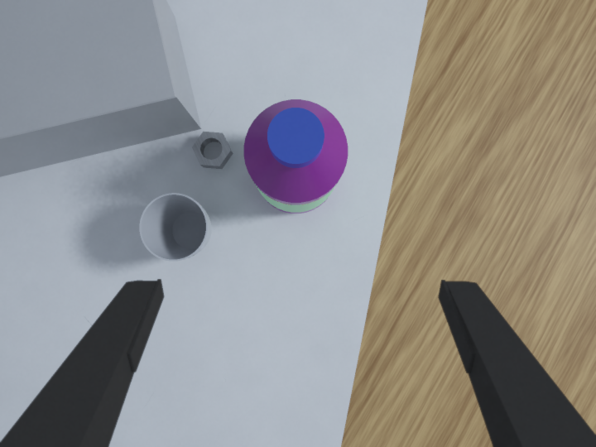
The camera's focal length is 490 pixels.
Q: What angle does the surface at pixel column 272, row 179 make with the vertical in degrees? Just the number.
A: 36
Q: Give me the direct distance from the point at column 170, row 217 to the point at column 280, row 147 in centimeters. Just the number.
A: 14.7
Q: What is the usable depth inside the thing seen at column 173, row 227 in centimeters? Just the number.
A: 5.4
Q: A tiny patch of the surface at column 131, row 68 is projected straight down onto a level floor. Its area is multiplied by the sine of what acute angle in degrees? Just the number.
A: 90
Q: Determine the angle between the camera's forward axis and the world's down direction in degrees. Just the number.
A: 3
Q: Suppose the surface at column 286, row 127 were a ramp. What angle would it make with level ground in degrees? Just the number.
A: 0
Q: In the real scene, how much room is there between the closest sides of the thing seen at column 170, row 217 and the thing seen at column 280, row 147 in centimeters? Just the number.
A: 3.8
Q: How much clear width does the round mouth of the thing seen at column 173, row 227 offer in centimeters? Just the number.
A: 4.3
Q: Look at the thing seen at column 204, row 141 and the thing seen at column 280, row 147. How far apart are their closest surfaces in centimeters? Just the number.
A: 2.0
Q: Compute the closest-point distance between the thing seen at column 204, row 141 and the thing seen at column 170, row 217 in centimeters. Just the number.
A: 3.2
